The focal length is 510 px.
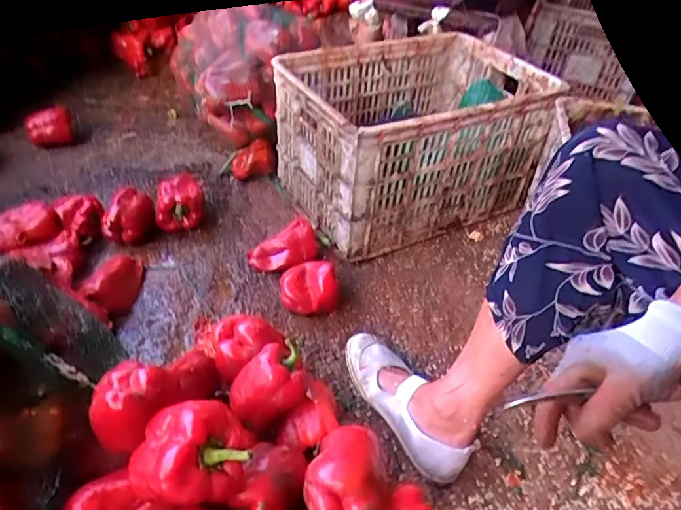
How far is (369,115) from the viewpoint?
120.1 centimetres

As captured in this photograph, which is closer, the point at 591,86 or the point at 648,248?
the point at 648,248

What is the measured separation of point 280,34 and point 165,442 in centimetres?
100.3

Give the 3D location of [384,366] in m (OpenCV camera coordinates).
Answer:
(0.064, 0.165, 0.761)

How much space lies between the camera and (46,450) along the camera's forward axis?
0.58 meters

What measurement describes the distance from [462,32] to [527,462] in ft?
3.17

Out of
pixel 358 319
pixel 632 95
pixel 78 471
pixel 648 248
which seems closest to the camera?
pixel 648 248

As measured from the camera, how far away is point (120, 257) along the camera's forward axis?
0.95m

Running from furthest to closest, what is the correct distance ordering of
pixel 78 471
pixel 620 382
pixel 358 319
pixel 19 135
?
pixel 19 135 → pixel 358 319 → pixel 78 471 → pixel 620 382

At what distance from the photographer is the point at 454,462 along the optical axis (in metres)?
0.66

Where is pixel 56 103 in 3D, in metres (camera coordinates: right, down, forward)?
(-0.659, -0.352, 1.194)

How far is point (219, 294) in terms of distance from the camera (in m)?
0.94

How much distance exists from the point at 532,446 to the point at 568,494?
0.07 m

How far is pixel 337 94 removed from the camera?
1.13 m

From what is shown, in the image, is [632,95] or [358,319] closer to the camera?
[358,319]

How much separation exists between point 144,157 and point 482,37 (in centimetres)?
84.1

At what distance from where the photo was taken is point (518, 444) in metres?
0.73

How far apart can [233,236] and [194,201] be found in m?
0.11

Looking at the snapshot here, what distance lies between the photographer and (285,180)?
1167 mm

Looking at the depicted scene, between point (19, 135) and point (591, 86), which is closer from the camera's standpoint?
point (19, 135)

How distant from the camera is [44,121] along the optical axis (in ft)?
3.54

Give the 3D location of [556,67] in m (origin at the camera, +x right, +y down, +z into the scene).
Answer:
(0.635, -0.552, 1.514)

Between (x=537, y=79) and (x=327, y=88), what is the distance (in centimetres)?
43.3
